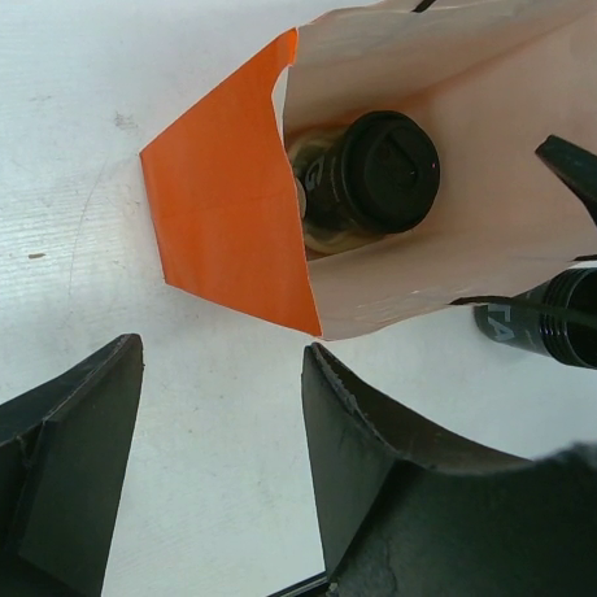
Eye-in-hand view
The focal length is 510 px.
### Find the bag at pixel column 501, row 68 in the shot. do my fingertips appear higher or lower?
The fingertips are lower in the shot.

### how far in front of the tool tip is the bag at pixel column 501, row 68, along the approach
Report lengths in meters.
0.235 m ahead.

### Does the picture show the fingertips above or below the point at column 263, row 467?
In the picture, the fingertips are above the point at column 263, row 467.

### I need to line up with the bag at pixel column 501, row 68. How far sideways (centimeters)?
Should be 16.9 cm right.

